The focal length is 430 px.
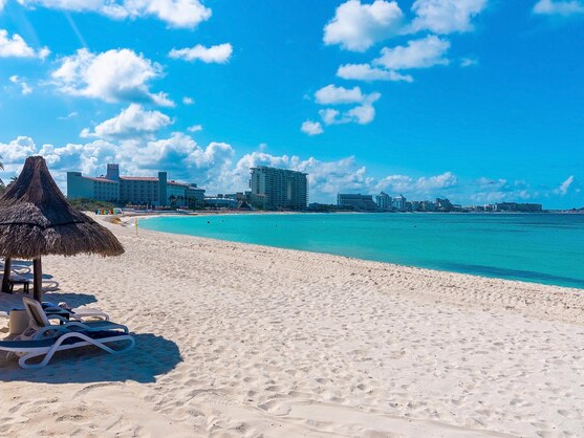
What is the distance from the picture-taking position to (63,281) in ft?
35.4

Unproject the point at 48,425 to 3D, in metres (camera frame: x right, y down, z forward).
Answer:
(-1.99, 1.69, 3.57)

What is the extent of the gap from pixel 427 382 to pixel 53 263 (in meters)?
12.6

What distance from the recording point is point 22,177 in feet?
19.6

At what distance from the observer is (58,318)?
19.2 ft

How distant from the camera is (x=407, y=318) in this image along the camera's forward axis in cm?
802

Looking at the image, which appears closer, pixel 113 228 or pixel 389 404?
pixel 389 404

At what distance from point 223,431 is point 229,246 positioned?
2080 cm

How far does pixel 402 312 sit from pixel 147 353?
4.96m

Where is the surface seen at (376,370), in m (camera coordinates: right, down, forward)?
(1.04, 1.86, 5.28)

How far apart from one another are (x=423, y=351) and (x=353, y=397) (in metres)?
1.98

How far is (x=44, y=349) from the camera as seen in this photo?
491 cm

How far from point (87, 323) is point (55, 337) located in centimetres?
122

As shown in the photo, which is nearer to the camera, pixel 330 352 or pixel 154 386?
pixel 154 386

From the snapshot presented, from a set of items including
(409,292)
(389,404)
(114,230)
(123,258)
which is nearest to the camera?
(389,404)

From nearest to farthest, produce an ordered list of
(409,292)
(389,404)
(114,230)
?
(389,404), (409,292), (114,230)

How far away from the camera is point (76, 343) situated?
519 cm

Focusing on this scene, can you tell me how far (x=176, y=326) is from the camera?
688cm

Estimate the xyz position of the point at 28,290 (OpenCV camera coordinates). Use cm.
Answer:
(-559, 153, 928)

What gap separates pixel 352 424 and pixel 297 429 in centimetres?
52

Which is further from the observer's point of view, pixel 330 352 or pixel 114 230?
pixel 114 230

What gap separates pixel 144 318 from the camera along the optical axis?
291 inches

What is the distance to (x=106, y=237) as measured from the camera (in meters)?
6.09
